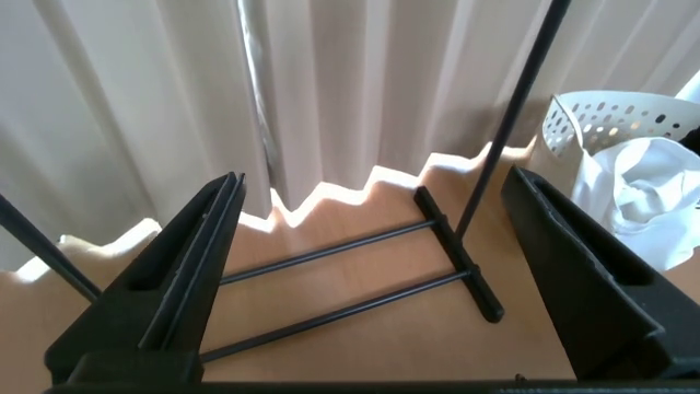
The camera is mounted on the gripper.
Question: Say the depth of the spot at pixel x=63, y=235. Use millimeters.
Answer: 876 mm

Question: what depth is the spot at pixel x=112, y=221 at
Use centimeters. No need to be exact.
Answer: 88 cm

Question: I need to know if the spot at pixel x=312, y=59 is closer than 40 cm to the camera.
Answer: no

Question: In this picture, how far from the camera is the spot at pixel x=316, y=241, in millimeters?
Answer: 968 mm

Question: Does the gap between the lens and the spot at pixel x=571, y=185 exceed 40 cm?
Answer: yes

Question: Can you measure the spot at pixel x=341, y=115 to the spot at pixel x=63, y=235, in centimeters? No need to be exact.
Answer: 75 cm

